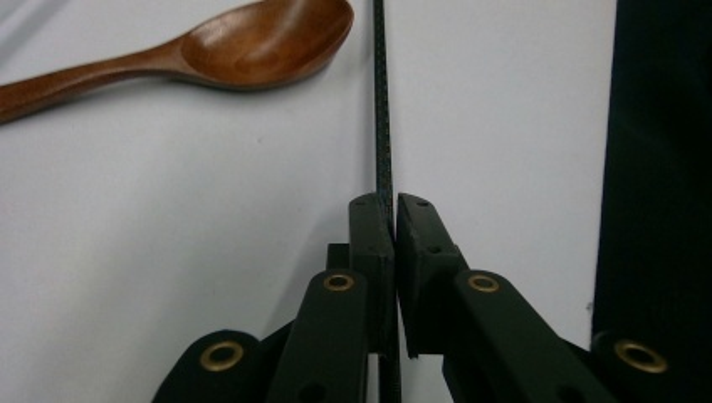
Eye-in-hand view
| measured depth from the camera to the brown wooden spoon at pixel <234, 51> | 0.135m. |
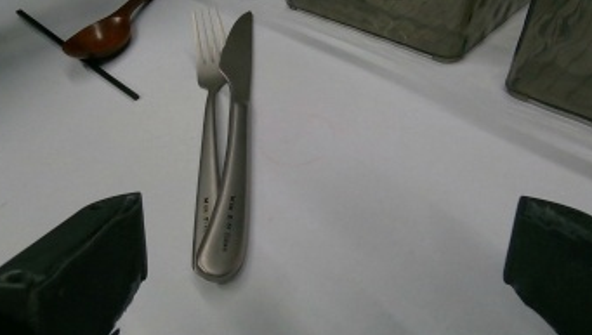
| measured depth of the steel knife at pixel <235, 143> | 0.196m. |
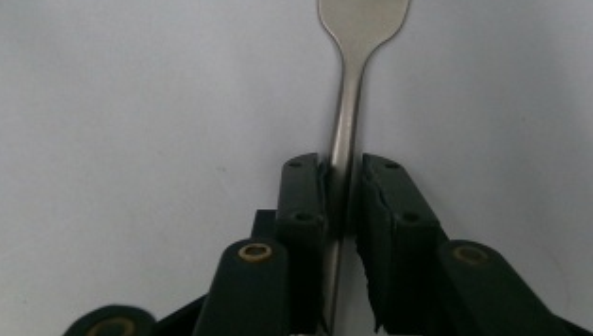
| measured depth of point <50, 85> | 0.103m. |
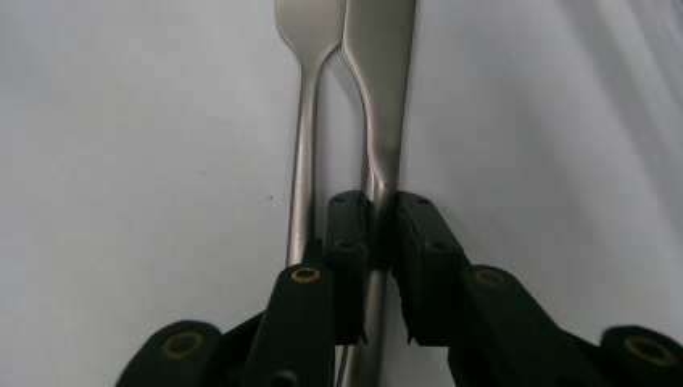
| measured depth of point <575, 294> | 0.110m. |
